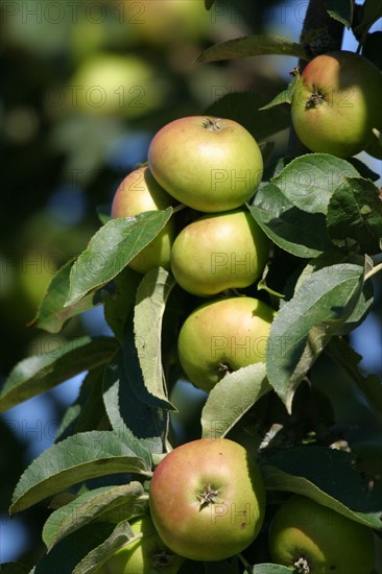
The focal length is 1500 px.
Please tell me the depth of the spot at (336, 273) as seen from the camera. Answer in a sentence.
The estimated depth of the spot at (336, 273) from the camera is 89.1 centimeters.
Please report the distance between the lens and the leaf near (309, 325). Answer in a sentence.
The camera sees the leaf near (309, 325) at a depth of 85.8 centimeters.
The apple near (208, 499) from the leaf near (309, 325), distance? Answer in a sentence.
The apple near (208, 499) and the leaf near (309, 325) sit about 11.5 centimeters from each other.
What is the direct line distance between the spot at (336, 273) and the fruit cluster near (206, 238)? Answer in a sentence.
In the real scene, the spot at (336, 273) and the fruit cluster near (206, 238) are separated by 8.8 centimeters, point to point.
